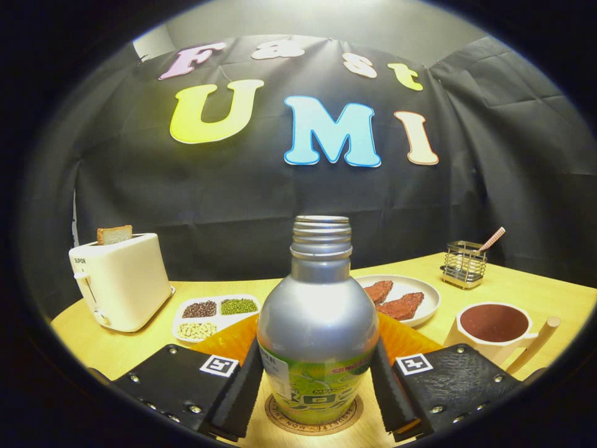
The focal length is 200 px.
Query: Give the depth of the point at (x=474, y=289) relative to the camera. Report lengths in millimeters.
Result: 290
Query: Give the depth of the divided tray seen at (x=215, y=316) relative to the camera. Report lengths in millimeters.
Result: 282
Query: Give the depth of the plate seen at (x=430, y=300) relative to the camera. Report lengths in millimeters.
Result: 283
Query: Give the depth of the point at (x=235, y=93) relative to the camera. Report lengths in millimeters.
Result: 485
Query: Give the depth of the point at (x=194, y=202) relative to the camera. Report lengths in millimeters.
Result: 482
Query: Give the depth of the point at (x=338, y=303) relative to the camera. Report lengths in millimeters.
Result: 82
